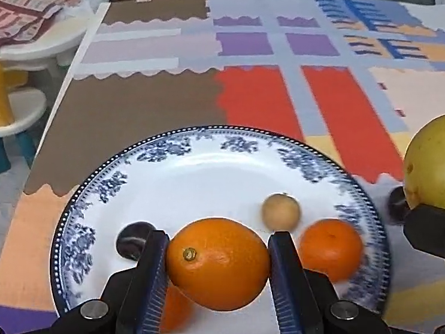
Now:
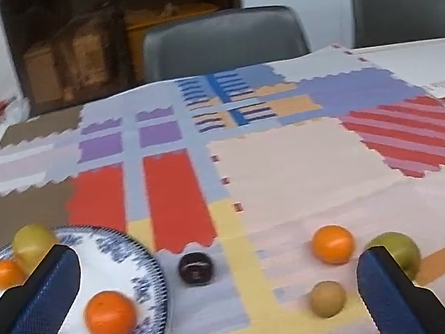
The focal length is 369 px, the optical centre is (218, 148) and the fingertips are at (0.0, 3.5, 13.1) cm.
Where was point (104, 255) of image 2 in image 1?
[292, 171]
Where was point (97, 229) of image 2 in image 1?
[275, 136]
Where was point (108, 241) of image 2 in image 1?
[293, 154]
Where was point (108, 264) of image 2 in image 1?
[300, 182]
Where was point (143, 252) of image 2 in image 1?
[343, 174]
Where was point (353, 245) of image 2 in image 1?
out of view
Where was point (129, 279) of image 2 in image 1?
[331, 205]
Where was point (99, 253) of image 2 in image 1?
[284, 166]
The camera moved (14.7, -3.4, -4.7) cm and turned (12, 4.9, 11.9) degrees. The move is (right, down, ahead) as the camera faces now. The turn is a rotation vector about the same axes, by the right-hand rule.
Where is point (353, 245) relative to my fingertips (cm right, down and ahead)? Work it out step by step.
In image 1: out of view, so can't triangulate
Estimated depth ≈ 28.3 cm
Right of the camera ≈ 11.1 cm
Down from the camera ≈ 8.0 cm
From the fingertips = (right, down, depth) - fingertips = (11.1, 8.0, 28.3) - (0.0, 3.5, 13.1) = (11.1, 4.5, 15.2) cm
Between the fingers? no
